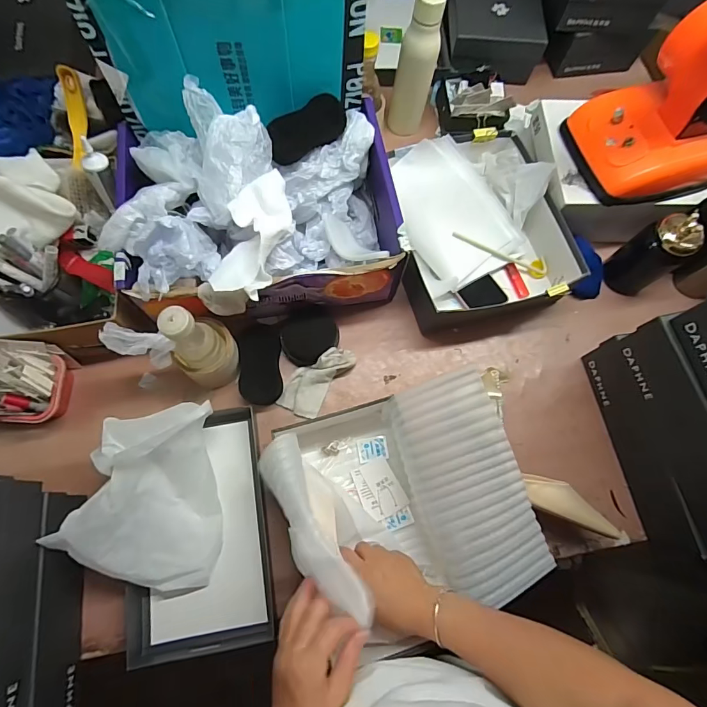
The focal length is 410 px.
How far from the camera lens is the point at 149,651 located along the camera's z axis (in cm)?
53.3

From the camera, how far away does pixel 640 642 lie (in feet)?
2.985

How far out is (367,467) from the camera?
61.6 centimetres

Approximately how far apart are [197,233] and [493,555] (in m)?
0.575

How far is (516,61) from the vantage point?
0.849 metres

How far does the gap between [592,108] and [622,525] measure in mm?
638

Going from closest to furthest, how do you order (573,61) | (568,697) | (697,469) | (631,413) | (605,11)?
(568,697), (697,469), (631,413), (605,11), (573,61)

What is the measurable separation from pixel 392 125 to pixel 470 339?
45.9 centimetres

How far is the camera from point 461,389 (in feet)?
1.698

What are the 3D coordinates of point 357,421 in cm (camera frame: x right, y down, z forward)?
(0.5, 10.3, 62.7)

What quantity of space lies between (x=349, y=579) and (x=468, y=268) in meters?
0.500

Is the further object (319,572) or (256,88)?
(256,88)

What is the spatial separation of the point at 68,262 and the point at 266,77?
0.423 metres

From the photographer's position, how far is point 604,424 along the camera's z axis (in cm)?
65.8

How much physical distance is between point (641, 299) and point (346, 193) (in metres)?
0.541

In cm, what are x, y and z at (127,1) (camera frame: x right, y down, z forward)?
(-26.8, -41.8, 48.0)

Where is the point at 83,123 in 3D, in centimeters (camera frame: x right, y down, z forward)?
(-42.4, -36.1, 63.6)

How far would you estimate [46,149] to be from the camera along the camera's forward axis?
0.658 m

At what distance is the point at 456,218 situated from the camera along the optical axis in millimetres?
709

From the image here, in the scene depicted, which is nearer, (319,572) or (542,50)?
(319,572)

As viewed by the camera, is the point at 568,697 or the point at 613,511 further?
the point at 613,511

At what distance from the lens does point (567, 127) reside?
68.3 cm

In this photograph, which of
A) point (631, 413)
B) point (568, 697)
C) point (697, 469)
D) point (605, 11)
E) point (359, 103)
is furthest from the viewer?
point (605, 11)
